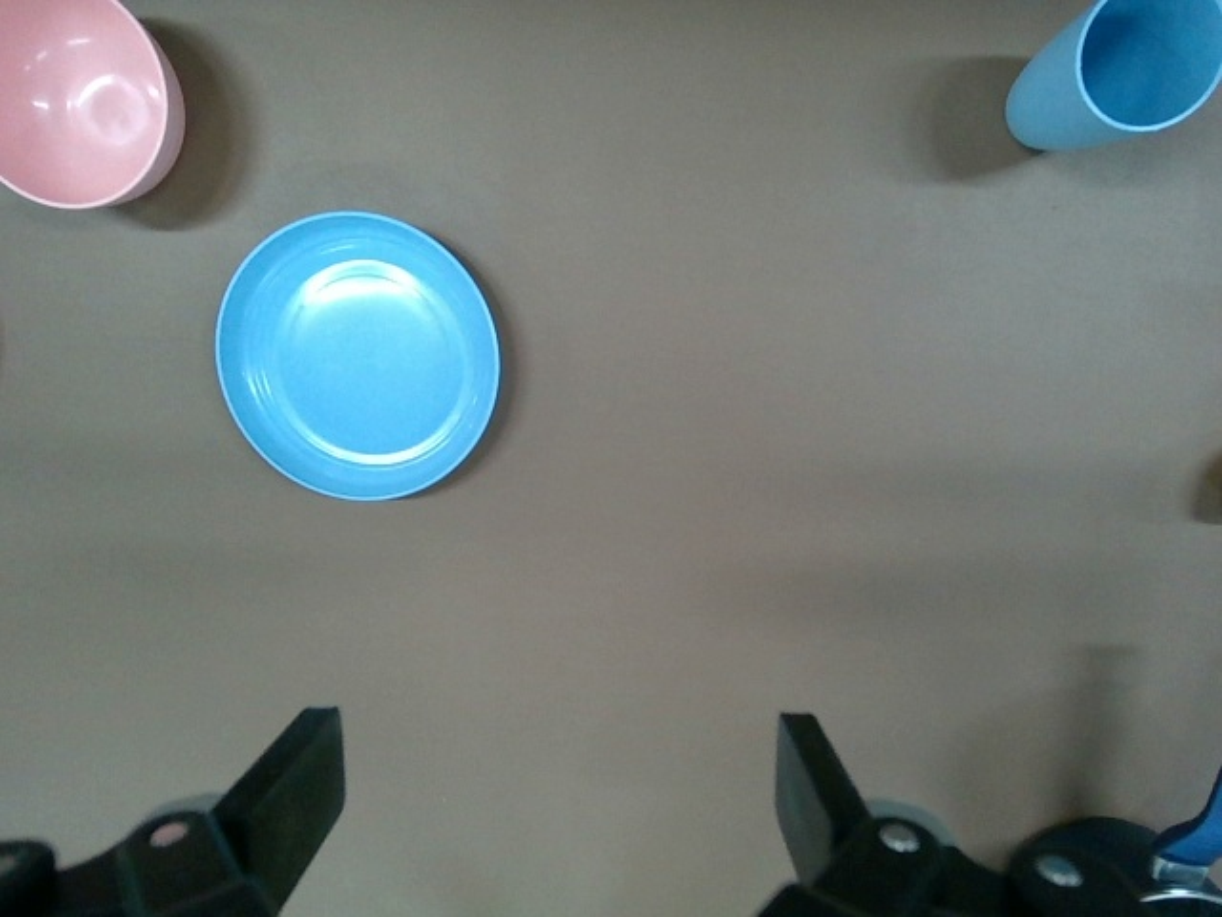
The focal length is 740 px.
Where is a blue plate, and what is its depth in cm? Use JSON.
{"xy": [358, 358], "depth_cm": 52.2}
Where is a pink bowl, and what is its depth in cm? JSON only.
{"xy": [90, 96], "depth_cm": 49.0}
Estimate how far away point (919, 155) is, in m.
0.486
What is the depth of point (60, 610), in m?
0.576
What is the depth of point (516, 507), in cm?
54.4
